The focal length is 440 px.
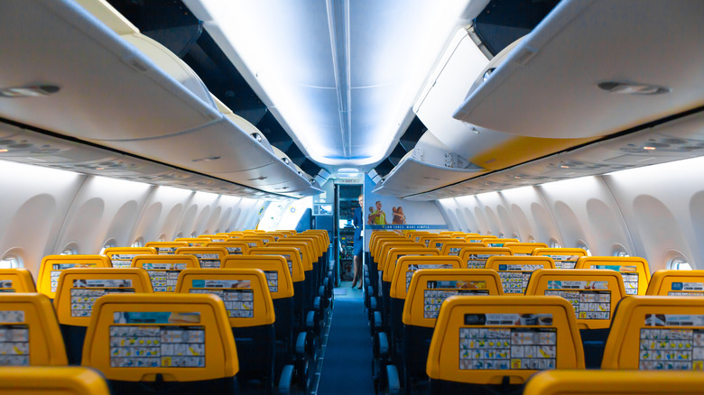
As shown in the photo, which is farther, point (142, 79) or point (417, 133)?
point (417, 133)

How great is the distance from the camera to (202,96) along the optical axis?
134 inches

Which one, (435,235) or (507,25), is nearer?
(507,25)

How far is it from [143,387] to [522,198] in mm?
9383

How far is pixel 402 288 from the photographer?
3652mm

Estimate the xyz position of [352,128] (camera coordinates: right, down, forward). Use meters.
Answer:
(0.01, -1.54, 9.77)

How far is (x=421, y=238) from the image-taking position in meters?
7.98

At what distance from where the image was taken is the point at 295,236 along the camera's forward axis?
8695mm

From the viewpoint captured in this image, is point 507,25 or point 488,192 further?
point 488,192

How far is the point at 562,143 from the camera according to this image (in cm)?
432

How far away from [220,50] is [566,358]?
4.73 metres

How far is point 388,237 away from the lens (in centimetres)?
809

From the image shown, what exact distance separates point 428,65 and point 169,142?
10.3 ft

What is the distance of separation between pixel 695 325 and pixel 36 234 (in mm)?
6846

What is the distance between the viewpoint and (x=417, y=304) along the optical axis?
2.78 m

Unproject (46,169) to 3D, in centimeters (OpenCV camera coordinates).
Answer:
(-394, -37, 564)

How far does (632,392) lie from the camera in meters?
0.95

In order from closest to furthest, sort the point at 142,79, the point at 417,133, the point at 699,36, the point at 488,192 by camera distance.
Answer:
the point at 699,36
the point at 142,79
the point at 417,133
the point at 488,192

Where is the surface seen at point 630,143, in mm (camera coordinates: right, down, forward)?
(2420, -467, 3801)

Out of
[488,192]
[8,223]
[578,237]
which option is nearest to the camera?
[8,223]

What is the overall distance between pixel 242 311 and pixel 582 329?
7.58 feet

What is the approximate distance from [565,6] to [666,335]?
1477 mm

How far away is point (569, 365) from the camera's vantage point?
6.17ft
